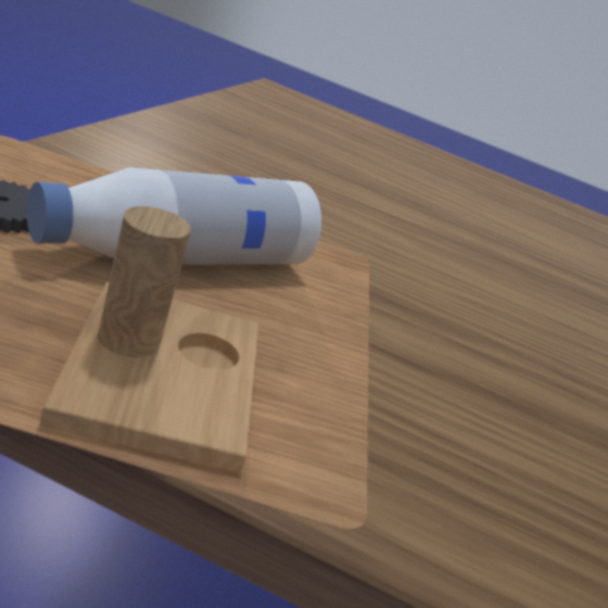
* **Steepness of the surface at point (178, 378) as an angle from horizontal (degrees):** 0
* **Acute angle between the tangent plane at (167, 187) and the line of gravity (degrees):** 65
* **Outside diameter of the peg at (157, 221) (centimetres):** 2.7
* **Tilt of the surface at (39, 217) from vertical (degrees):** 0
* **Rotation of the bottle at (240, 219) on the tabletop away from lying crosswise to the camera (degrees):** 33
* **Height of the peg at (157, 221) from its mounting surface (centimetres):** 5.8
